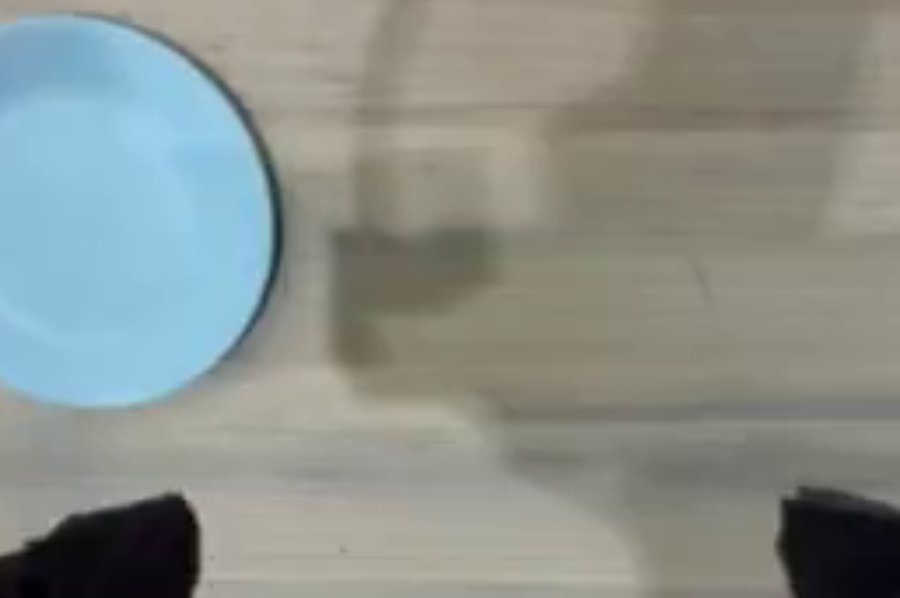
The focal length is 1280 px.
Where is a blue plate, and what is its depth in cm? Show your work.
Position in the image: (78, 208)
Edges: (82, 15), (82, 407)
Apparent size = 407 - 15 = 392 px
Actual size: about 11.5 cm
Depth = focal length * actual size / apparent size = 1280 * 11.5 / 392 = 37.6 cm
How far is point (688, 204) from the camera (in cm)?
37.8
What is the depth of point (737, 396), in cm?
39.6
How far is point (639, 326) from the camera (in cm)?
39.0
